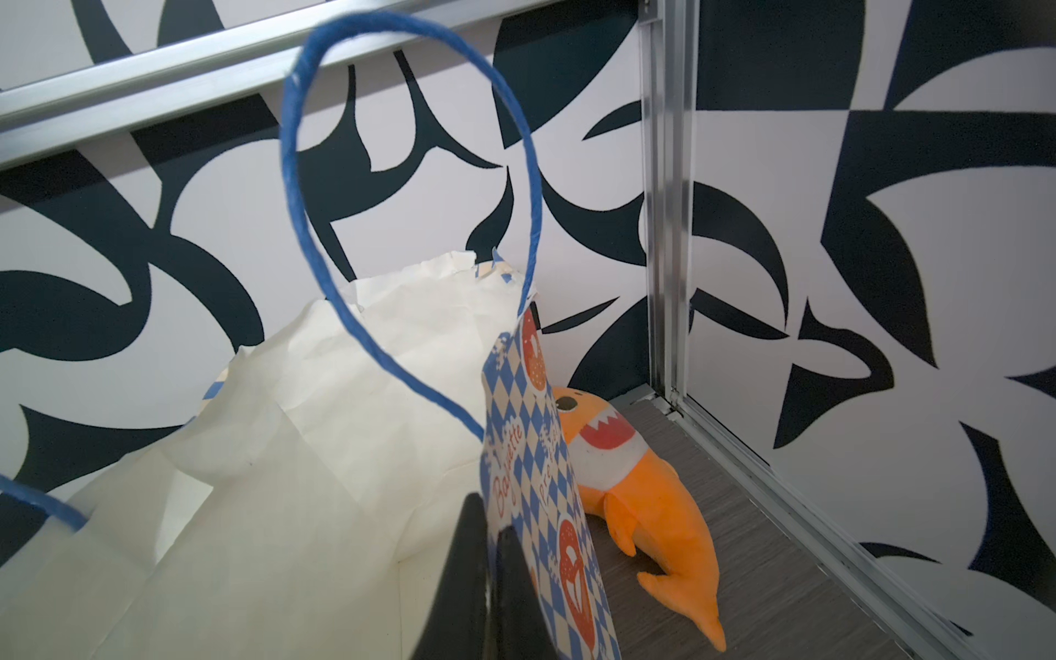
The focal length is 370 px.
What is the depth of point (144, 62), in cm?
22.8
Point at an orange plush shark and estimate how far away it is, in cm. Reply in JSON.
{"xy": [641, 485], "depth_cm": 32.1}
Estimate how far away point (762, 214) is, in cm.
31.6
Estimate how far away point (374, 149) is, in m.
0.306
